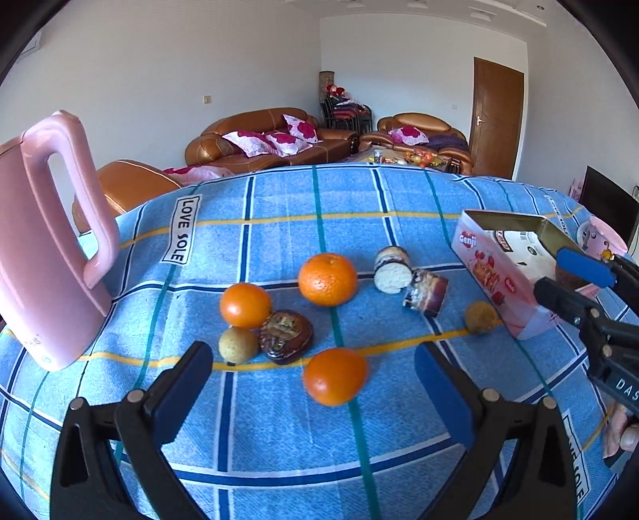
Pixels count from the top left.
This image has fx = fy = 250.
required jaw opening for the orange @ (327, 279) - 0.05 m.
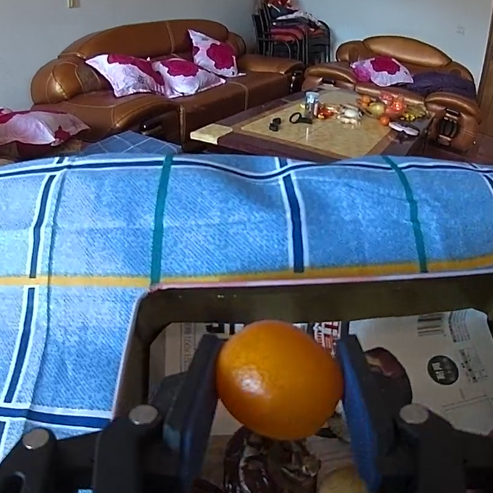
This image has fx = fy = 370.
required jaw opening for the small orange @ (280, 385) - 0.04 m.
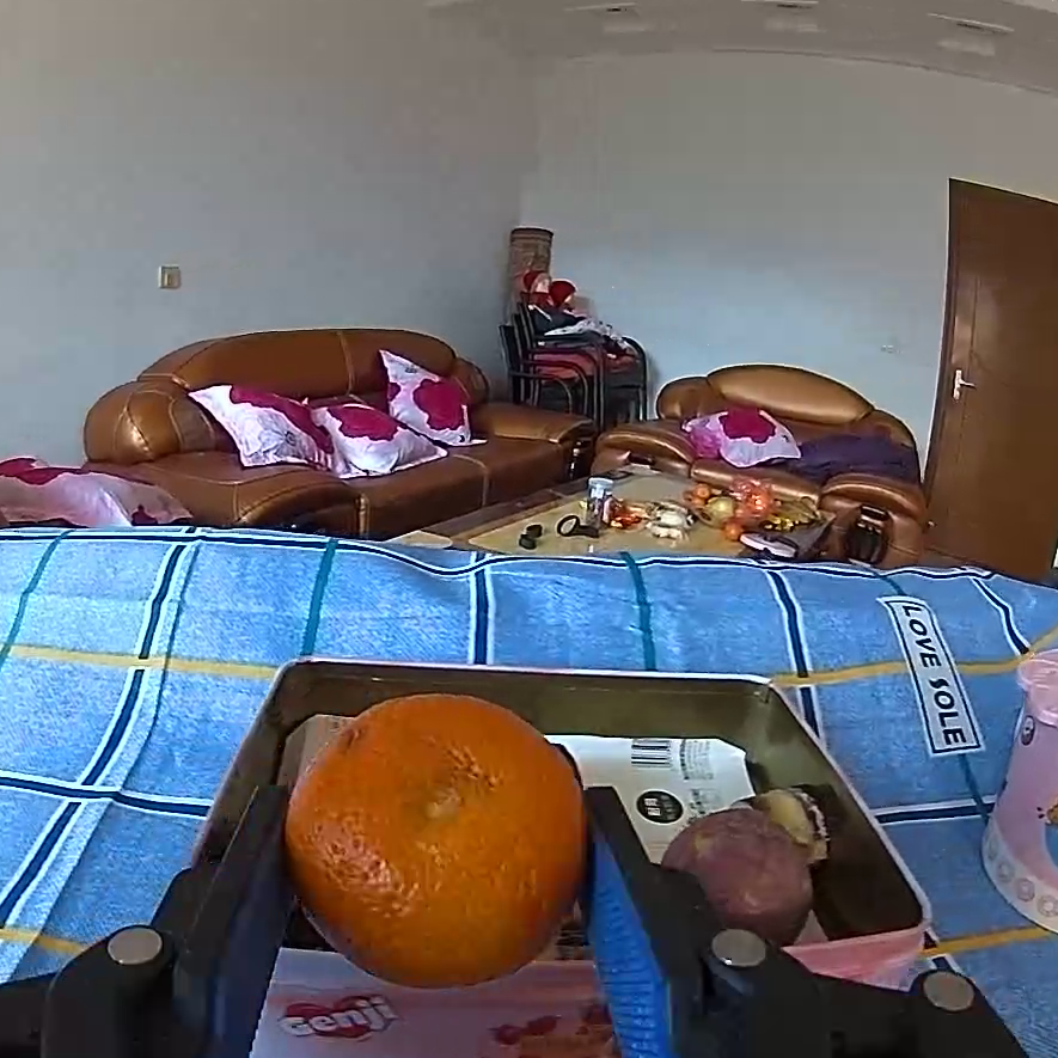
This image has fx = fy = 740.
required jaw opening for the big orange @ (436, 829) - 0.04 m.
